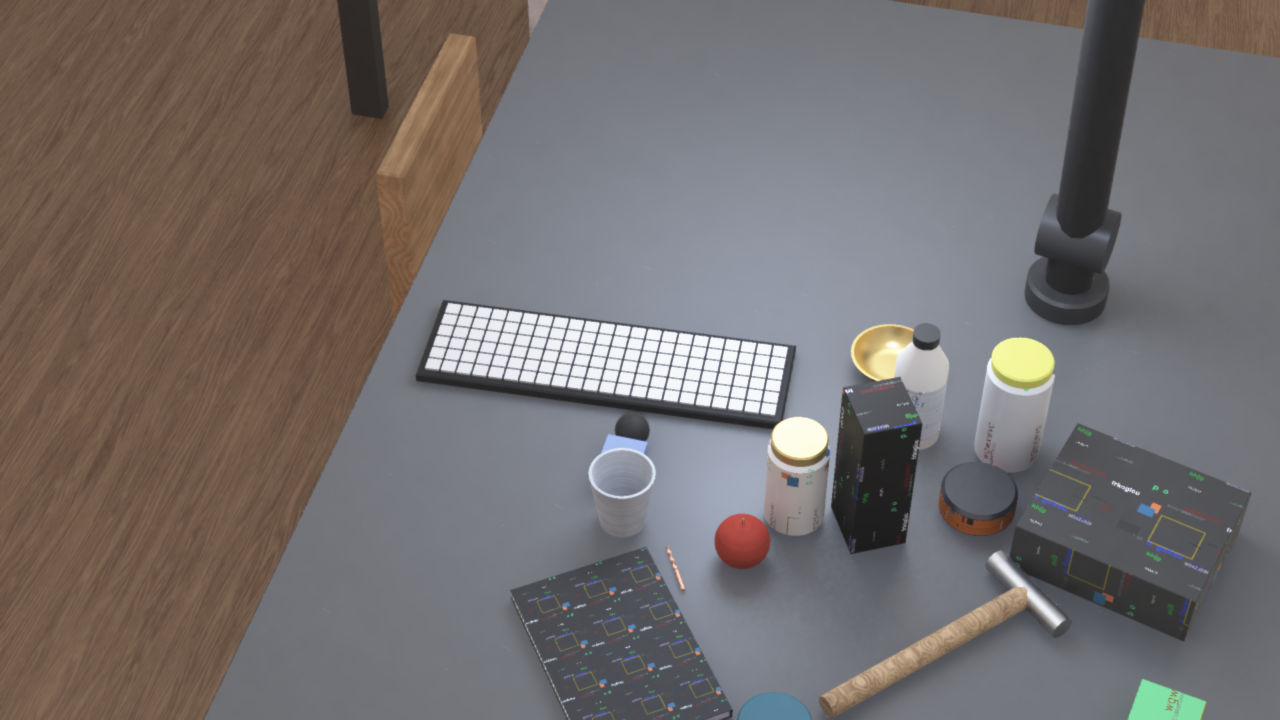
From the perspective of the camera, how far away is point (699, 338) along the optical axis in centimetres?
248.1

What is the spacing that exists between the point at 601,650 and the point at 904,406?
40.5 cm

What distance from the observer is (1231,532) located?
7.235ft

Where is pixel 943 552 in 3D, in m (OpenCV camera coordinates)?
(0.332, 0.211, 2.274)

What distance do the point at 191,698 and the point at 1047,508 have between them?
1.446 metres

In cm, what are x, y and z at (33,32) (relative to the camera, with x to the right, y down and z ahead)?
(-123.7, -66.8, 424.2)

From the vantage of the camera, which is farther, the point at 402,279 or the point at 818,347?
the point at 402,279

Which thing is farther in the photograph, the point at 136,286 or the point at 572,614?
the point at 136,286

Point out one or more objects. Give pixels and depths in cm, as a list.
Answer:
- hammer (954, 635): 216.6 cm
- box (875, 464): 217.1 cm

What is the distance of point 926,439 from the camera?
7.772 feet

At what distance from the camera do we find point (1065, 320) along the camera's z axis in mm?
2510

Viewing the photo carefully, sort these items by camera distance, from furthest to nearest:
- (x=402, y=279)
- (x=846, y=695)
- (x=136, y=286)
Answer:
(x=136, y=286)
(x=402, y=279)
(x=846, y=695)

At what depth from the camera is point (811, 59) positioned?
2888mm

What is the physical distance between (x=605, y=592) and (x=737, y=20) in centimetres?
104.9

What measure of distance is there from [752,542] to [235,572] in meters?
1.293

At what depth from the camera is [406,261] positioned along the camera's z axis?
3322 millimetres

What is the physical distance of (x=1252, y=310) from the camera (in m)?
2.538

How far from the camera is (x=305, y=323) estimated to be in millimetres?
3651
